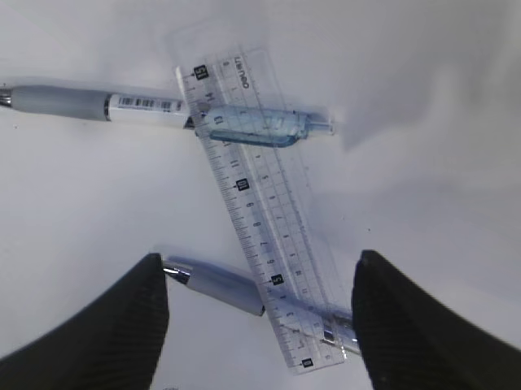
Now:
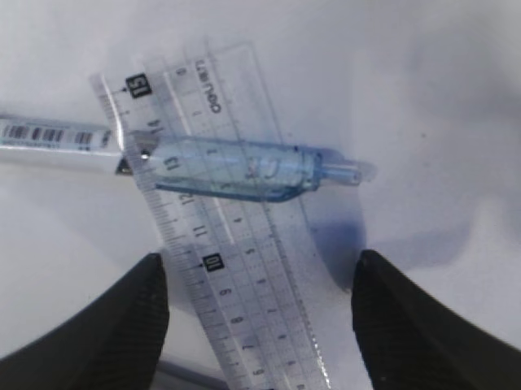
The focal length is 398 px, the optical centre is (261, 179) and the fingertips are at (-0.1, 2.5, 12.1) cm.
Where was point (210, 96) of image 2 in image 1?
[242, 78]
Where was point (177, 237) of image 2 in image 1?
[220, 168]
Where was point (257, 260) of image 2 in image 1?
[269, 183]
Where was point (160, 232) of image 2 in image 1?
[210, 164]
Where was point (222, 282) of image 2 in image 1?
[248, 198]
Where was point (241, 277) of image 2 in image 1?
[260, 194]
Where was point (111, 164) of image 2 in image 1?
[182, 121]
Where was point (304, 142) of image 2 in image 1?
[299, 109]
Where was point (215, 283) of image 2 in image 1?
[243, 199]
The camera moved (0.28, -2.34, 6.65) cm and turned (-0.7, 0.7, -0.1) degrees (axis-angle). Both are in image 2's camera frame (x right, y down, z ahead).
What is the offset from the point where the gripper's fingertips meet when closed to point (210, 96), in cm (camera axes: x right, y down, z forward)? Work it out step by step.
Same point in image 1: (242, 78)
Lens distortion: small
Corrected for the turn = (242, 78) rotated by (0.7, -0.7, 0.1) degrees = (237, 73)
Shift in x = 237 - 210 = 27 px
Pixels from centre = 237 - 261 = -24 px
Depth = (focal length * move right - pixels from centre * move ahead) / shift = (398 * 0.28 - (-24) * 6.65) / 27 = (111.44 - (-159.6)) / 27 = 271.04 / 27 = 10.0 cm
Right of the camera = (x - centre x) * depth / focal length = (210 - 261) * 10.0 / 398 = -1.3 cm
Down from the camera = (y - centre y) * depth / focal length = (96 - 179) * 10.0 / 398 = -2.1 cm
Offset = (right, down, depth) - fingertips = (-1.3, -2.1, 10.0) - (-0.1, 2.5, 12.1) = (-1.2, -4.6, -2.1) cm
Between the fingers? no
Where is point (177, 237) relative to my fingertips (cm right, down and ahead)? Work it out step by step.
Same point in image 1: (220, 168)
Lens distortion: small
Corrected for the turn = (220, 168) rotated by (0.7, -0.7, 0.1) degrees = (215, 163)
Shift in y = 163 - 237 = -74 px
Pixels from centre = 163 - 179 = -16 px
Depth = (focal length * move down - pixels from centre * move ahead) / shift = (398 * (-2.34) - (-16) * 6.65) / (-74) = (-931.32 - (-106.4)) / (-74) = -824.92 / (-74) = 11.1 cm
Right of the camera = (x - centre x) * depth / focal length = (177 - 261) * 11.1 / 398 = -2.3 cm
Down from the camera = (y - centre y) * depth / focal length = (237 - 179) * 11.1 / 398 = 1.6 cm
Offset = (right, down, depth) - fingertips = (-2.3, 1.6, 11.1) - (-0.1, 2.5, 12.1) = (-2.2, -0.9, -1.0) cm
Between the fingers? maybe
